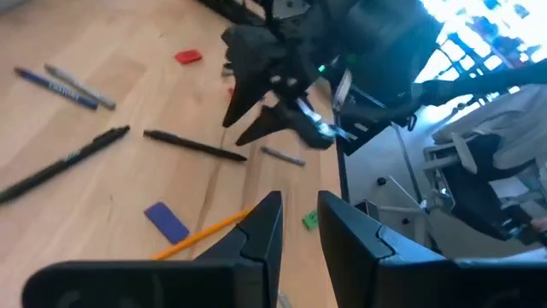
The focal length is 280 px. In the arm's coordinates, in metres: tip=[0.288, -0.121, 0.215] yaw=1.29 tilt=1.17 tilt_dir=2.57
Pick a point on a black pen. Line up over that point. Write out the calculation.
Black pen: at (114, 133)
Where the gripper would land: below the image
Error right in the image ~ -0.095 m
Error up in the image ~ 0.178 m
Image right, in the arm's axes = (cos(yaw), sin(yaw)) = (cos(1.29), sin(1.29)) = (0.277, 0.961)
Image up, in the arm's axes = (-sin(yaw), cos(yaw)) = (-0.961, 0.277)
Move = error right * image right + error up * image up = -0.095 * (0.277, 0.961) + 0.178 * (-0.961, 0.277) = (-0.197, -0.042) m
Goal = tip + move = (0.288, -0.121) + (-0.197, -0.042) = (0.091, -0.163) m
Distance to move = sqrt((-0.197)**2 + (-0.042)**2) = 0.201 m
Lined up before moving (within 0.02 m)? 0.201 >= 0.02, so no
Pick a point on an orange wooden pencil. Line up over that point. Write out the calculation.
Orange wooden pencil: at (200, 235)
Where the gripper would land: below the image
Error right in the image ~ 0.030 m
Error up in the image ~ 0.081 m
Image right, in the arm's axes = (cos(yaw), sin(yaw)) = (cos(1.29), sin(1.29)) = (0.277, 0.961)
Image up, in the arm's axes = (-sin(yaw), cos(yaw)) = (-0.961, 0.277)
Move = error right * image right + error up * image up = 0.030 * (0.277, 0.961) + 0.081 * (-0.961, 0.277) = (-0.070, 0.051) m
Goal = tip + move = (0.288, -0.121) + (-0.070, 0.051) = (0.218, -0.070) m
Distance to move = sqrt((-0.070)**2 + 0.051**2) = 0.087 m
Lined up before moving (within 0.02 m)? 0.087 >= 0.02, so no
